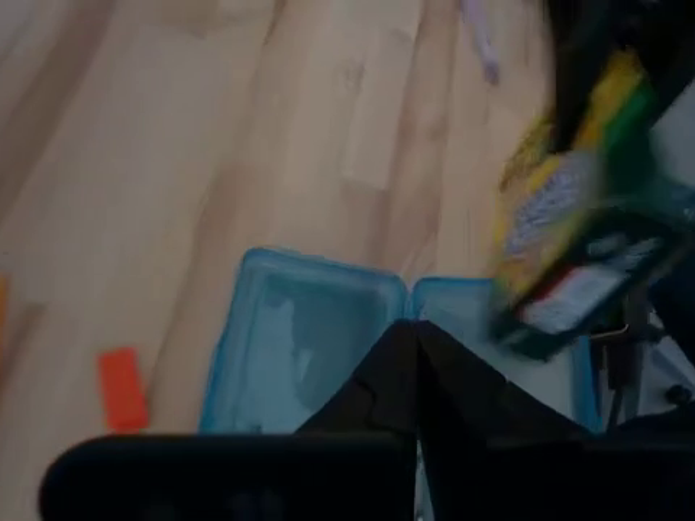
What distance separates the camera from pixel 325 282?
1.157 feet

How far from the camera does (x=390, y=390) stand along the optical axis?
70 millimetres

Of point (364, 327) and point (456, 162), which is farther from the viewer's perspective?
point (456, 162)

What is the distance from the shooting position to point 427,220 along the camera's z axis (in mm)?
404

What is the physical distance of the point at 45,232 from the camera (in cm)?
30.6

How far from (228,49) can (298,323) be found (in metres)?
0.240

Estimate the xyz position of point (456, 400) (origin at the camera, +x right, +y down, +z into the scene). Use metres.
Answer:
(0.016, 0.020, 0.067)

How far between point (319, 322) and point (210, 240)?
3.78 inches

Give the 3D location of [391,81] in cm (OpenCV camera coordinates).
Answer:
(4.3, -17.1, 44.9)

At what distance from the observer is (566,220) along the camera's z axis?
0.142 metres

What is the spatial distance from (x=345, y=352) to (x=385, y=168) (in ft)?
0.545

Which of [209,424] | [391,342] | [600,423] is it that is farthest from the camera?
[600,423]

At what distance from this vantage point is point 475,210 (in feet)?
1.394

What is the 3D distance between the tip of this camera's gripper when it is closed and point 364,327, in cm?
24.4

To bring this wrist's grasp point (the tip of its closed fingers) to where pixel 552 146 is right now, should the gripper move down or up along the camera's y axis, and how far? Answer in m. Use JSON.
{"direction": "up", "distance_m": 0.063}

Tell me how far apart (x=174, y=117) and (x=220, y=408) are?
218 millimetres

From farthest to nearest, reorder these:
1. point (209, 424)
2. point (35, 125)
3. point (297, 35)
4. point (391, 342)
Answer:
point (297, 35), point (35, 125), point (209, 424), point (391, 342)

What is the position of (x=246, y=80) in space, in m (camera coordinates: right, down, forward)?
(-0.083, -0.150, 0.396)

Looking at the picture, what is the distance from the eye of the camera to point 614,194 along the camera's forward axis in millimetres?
127

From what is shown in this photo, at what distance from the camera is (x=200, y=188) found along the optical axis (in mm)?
349

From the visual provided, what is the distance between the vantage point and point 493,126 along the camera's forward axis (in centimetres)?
47.1

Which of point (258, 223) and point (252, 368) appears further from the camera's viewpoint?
point (258, 223)

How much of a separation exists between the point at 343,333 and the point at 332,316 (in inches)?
0.60

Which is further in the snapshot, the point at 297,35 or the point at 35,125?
the point at 297,35

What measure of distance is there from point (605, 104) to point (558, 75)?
0.021 m

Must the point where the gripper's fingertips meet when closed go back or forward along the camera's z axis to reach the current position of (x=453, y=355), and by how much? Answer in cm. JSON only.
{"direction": "back", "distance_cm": 2.5}

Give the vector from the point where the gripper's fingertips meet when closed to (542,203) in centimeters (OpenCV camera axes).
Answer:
(5.5, -4.1, 6.0)
